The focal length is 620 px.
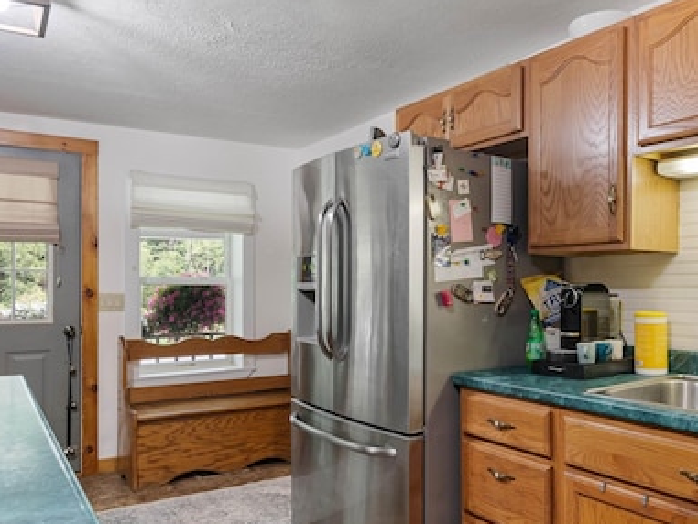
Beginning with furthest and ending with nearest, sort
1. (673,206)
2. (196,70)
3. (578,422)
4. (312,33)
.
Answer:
(196,70), (312,33), (673,206), (578,422)

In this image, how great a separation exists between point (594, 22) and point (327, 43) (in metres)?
1.12

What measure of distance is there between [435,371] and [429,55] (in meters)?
1.49

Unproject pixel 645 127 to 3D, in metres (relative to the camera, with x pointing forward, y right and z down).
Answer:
(1.91, 0.94, -0.43)

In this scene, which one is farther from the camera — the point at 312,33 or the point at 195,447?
the point at 195,447

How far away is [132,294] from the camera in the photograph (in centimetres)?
423

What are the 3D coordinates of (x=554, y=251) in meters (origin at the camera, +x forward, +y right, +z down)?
(2.27, 0.77, -0.04)

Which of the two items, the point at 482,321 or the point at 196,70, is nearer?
the point at 482,321

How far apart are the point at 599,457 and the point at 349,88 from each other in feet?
7.72

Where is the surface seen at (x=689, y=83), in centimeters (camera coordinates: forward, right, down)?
(179, 101, -53)

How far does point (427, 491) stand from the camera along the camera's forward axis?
2.17 meters

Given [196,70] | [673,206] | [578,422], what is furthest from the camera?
[196,70]

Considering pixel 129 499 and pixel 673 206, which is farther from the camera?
pixel 129 499

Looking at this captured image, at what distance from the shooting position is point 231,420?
3.99m

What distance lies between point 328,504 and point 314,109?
2.26m

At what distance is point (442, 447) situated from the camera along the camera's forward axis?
221 cm

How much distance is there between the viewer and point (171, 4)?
95.4 inches

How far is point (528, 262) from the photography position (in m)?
2.43

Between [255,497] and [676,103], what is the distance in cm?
293

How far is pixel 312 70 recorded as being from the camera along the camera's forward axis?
3104 millimetres

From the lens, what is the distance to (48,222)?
4021 millimetres

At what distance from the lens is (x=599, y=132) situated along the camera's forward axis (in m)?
2.06

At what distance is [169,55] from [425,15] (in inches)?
47.4
